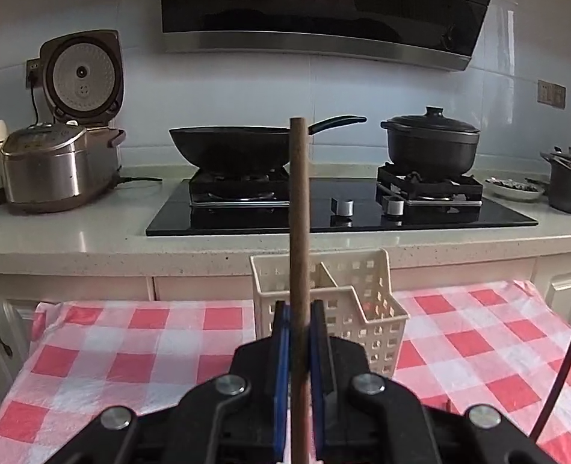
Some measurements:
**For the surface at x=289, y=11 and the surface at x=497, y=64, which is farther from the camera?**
the surface at x=497, y=64

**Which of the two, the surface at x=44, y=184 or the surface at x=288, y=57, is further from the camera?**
the surface at x=288, y=57

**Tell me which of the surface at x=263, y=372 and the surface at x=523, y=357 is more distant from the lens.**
the surface at x=523, y=357

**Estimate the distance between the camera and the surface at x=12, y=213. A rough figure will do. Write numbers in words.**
seventy centimetres

